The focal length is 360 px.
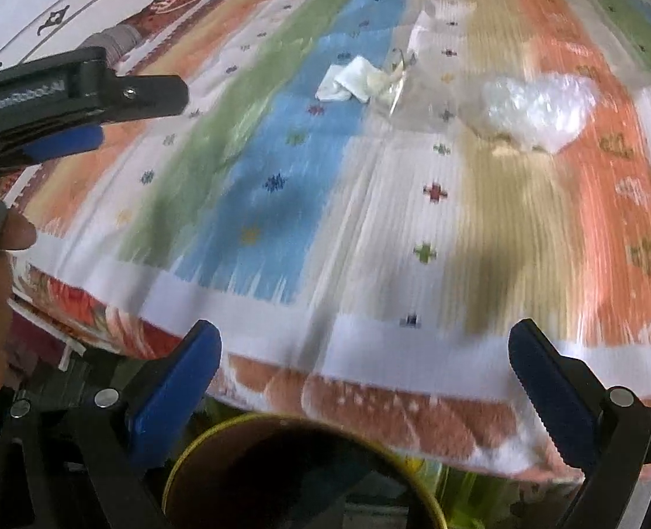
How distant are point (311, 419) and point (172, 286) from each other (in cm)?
15.6

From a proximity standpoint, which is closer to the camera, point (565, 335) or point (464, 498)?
point (565, 335)

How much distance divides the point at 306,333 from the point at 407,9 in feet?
1.727

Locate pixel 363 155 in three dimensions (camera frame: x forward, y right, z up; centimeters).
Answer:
(31.5, 3.4, 9.9)

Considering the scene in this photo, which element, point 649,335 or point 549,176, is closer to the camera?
point 649,335

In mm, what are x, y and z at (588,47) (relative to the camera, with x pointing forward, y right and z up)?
(338, 372, 303)

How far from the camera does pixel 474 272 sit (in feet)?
0.752

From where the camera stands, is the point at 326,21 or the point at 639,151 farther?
the point at 326,21

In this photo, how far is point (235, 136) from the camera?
0.378 meters

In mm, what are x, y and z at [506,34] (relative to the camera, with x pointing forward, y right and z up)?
(373, 245, 313)

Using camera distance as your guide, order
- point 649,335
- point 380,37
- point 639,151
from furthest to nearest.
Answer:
point 380,37
point 639,151
point 649,335

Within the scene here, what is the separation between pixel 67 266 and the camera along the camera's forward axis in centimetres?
34.3

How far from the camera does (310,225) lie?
11.26 inches

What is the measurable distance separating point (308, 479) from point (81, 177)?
50.0 centimetres

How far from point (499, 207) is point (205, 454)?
1.087 ft

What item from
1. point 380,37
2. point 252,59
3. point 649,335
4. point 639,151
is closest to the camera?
point 649,335

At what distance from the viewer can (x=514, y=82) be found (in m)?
0.244

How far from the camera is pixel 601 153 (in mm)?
254

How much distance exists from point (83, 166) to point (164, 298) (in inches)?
13.11

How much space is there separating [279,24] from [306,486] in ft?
2.331

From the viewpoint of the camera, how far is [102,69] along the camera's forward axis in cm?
8.4

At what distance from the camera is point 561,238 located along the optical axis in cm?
21.9

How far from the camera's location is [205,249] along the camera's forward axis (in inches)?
11.99
